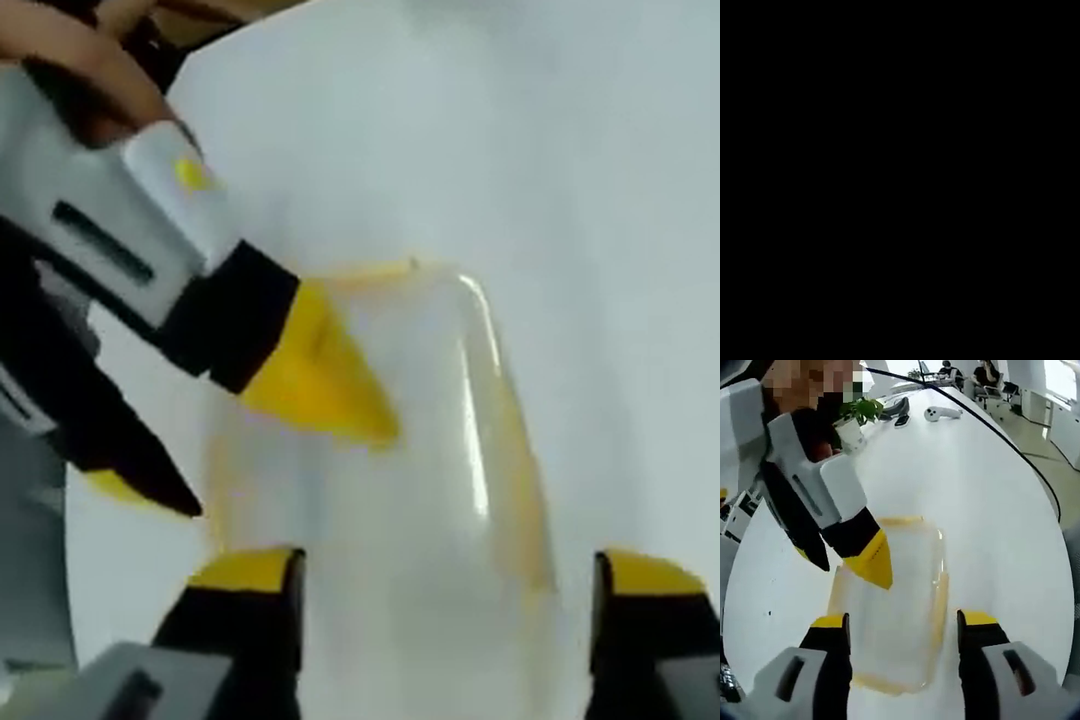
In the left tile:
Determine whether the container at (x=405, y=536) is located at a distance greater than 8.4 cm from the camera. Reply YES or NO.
YES

